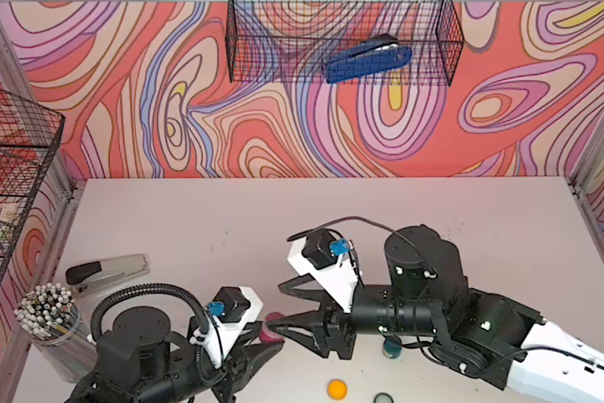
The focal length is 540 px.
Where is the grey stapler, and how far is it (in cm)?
(121, 266), 105.8 cm
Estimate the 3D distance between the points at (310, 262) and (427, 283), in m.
0.12
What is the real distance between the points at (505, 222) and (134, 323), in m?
0.87
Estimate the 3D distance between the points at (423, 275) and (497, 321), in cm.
8.9
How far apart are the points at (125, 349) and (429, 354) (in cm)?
29.6
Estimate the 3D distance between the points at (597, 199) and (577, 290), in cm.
28.1
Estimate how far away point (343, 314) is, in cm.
58.6
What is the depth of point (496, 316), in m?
0.53
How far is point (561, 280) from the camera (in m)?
1.06
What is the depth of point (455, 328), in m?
0.55
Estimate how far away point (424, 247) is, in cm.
53.0
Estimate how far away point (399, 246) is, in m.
0.54
